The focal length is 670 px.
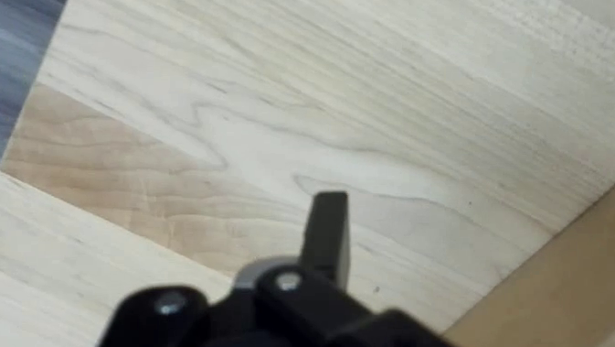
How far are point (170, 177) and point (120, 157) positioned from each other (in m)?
0.021

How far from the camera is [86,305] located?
311 millimetres

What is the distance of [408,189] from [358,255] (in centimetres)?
3.7

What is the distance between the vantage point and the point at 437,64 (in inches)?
10.49

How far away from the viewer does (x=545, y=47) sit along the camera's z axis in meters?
0.260

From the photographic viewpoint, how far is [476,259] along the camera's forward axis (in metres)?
0.287

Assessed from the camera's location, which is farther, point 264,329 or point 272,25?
point 272,25

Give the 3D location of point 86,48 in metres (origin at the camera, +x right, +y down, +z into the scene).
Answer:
(-0.086, -0.050, 0.280)

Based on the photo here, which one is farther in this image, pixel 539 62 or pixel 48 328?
pixel 48 328

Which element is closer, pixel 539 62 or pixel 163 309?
pixel 163 309

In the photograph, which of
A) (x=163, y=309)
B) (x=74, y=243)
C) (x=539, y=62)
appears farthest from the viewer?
(x=74, y=243)

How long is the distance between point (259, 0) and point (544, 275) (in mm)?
158

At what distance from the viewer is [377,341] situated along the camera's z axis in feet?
0.301

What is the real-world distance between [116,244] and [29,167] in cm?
4.7

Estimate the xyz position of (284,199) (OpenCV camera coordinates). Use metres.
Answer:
(-0.009, 0.011, 0.289)

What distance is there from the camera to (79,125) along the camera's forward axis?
289mm

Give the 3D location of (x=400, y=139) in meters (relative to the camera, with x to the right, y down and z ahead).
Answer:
(0.039, -0.014, 0.276)

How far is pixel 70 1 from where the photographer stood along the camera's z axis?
275mm

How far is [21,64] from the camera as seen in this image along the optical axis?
3.846ft

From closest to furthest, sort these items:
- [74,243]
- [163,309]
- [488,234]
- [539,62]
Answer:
[163,309], [539,62], [488,234], [74,243]

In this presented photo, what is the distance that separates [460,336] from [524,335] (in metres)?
0.044

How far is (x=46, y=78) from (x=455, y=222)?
17.7 centimetres

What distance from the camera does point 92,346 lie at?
316 millimetres
